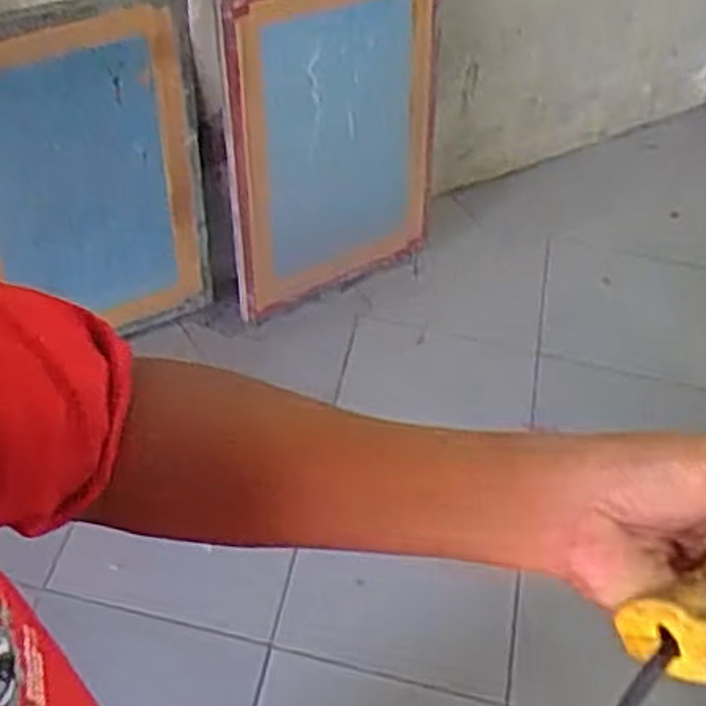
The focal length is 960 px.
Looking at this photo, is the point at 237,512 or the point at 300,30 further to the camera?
the point at 300,30

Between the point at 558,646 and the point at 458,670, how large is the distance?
0.420m

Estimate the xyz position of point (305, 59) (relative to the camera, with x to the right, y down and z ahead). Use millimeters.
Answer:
(-83, -513, 1686)

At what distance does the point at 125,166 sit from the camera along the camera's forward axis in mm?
1684

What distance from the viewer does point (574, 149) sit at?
2526 mm

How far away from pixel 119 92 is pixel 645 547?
139.7cm

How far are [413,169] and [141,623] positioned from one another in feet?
3.489

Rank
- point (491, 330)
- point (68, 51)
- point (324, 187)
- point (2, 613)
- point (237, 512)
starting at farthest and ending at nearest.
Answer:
point (491, 330)
point (324, 187)
point (68, 51)
point (237, 512)
point (2, 613)

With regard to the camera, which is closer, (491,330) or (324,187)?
(324,187)

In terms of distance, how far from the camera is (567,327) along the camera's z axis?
2287mm

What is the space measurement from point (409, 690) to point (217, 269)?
86.4 centimetres

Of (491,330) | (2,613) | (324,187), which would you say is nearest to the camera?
(2,613)

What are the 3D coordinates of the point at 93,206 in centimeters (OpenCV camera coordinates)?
(-46.1, -26.1, 169.9)

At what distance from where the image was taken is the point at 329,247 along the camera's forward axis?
2.029 metres

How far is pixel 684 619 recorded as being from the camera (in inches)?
14.32

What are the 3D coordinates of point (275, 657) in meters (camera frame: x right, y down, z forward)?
(-0.128, 0.502, 1.580)

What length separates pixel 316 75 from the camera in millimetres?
1731

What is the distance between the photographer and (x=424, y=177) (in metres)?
2.059

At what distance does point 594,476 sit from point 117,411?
0.211 m

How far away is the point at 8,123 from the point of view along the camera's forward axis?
1523 mm

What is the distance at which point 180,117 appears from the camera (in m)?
1.685

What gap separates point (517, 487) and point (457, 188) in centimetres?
201.1
